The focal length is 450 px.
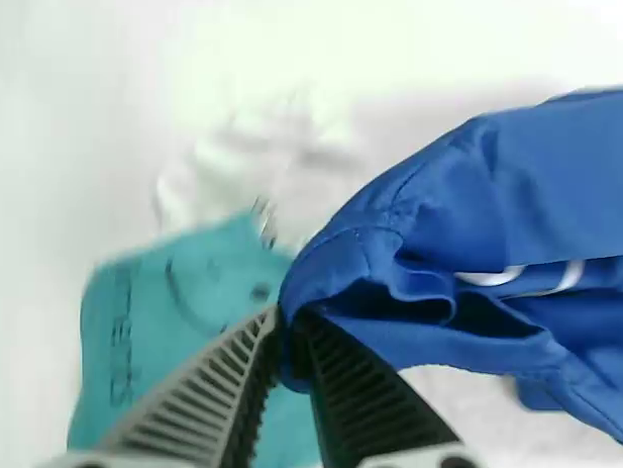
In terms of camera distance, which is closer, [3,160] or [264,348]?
[264,348]

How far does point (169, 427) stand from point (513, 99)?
0.26m

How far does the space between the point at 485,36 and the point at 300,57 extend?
114mm

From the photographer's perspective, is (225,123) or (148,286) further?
(225,123)

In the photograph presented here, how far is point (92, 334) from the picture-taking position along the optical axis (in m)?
0.26

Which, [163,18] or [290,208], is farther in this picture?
[163,18]

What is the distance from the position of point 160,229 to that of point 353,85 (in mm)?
162

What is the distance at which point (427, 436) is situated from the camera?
8.3cm

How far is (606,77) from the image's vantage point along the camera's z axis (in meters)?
0.25

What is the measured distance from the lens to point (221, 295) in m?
0.25

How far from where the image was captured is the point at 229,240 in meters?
0.27

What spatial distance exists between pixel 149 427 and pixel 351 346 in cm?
5.0

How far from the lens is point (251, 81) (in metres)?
0.31

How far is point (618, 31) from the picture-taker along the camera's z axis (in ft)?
0.83

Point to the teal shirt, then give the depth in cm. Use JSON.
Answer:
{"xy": [149, 336], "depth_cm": 24.3}

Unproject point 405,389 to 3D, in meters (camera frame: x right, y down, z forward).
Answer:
(0.020, 0.033, 0.096)

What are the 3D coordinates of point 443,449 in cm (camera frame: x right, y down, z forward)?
(2.3, 3.7, 7.9)

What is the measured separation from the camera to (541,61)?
26.3 centimetres
